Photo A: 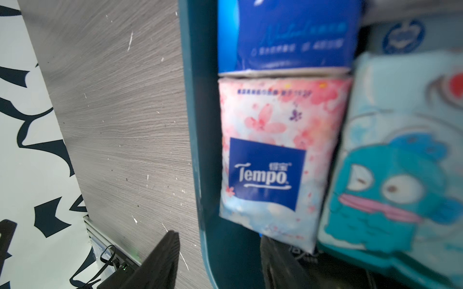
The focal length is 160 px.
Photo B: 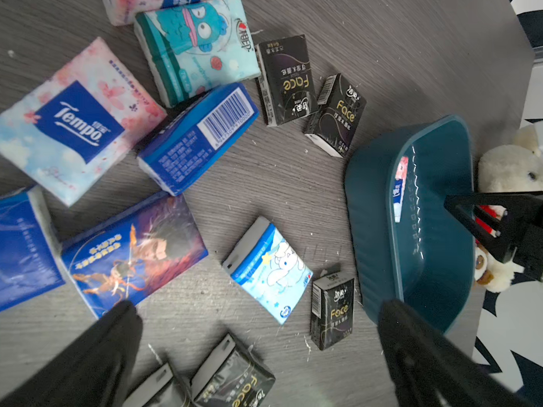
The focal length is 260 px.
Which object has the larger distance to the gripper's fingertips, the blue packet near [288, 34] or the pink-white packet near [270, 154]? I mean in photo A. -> blue packet
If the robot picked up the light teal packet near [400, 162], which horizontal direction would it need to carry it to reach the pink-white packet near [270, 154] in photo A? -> left
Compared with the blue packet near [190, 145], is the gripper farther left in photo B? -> no
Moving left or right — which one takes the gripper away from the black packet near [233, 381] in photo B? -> right
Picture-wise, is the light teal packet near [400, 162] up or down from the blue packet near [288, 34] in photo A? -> down
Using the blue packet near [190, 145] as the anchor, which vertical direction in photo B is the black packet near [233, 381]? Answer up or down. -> down
